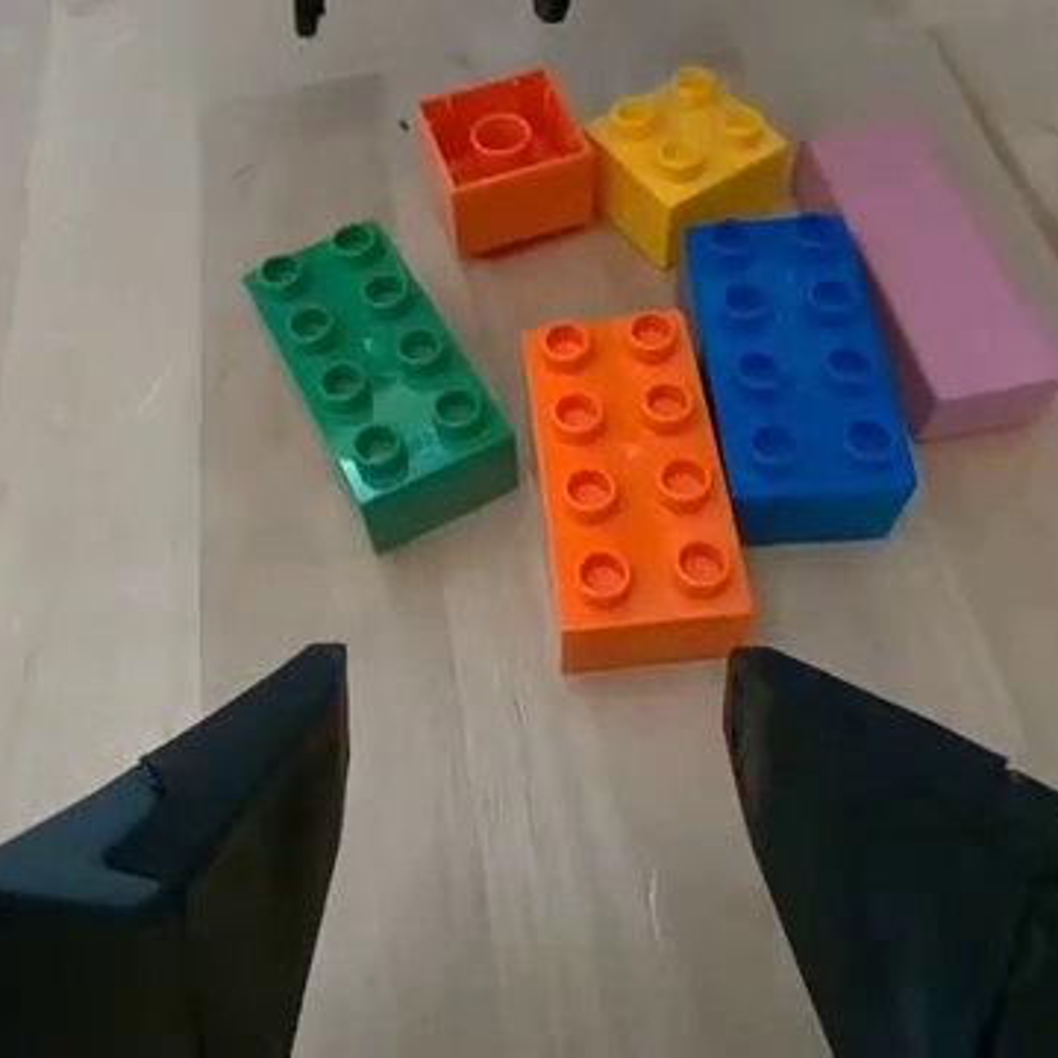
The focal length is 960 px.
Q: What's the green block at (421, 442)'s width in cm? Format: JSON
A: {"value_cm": 3.0}
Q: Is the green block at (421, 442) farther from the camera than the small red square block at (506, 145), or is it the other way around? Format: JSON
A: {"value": "small red square block"}
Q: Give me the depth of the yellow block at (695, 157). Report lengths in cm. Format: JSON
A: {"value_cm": 19.7}
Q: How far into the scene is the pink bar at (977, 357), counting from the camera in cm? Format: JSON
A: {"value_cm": 17.7}
